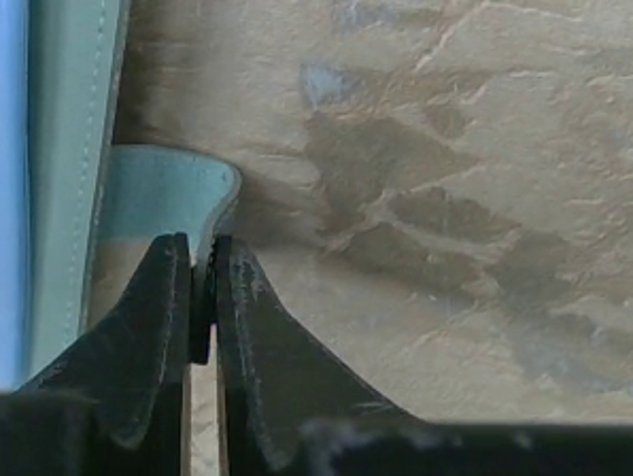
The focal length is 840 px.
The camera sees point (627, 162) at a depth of 14.0 cm.
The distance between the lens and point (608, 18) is 12.8 cm.
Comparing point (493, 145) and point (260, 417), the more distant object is point (493, 145).
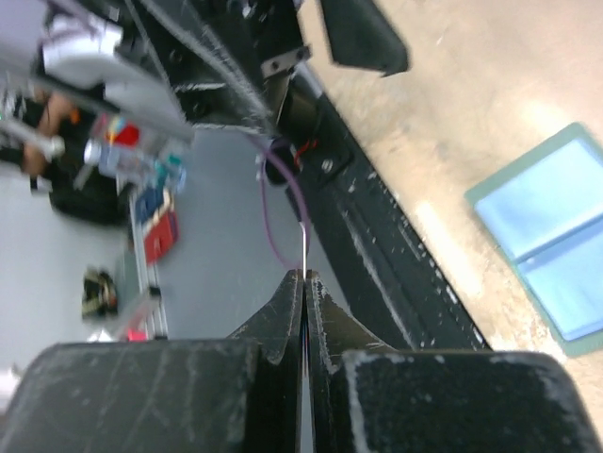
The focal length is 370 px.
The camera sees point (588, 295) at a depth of 27.3 cm.
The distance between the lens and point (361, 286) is 41.9 cm.
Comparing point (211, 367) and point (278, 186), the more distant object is point (278, 186).
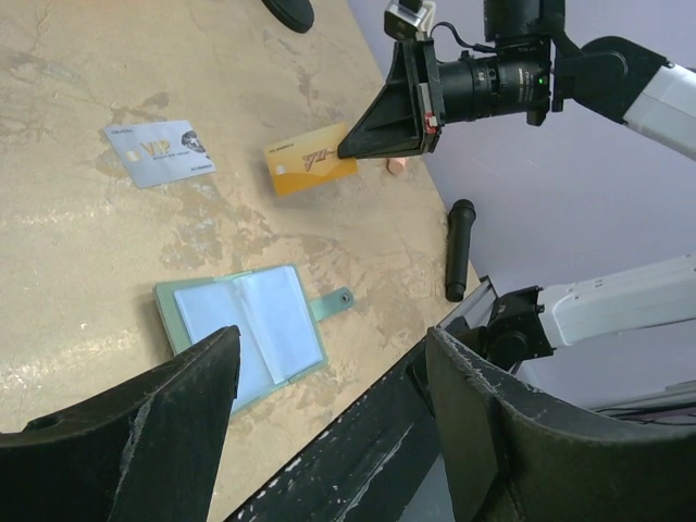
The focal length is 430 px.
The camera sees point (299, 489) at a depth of 33.1 cm.
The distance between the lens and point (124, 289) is 28.8 cm.
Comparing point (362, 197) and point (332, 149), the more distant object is point (362, 197).
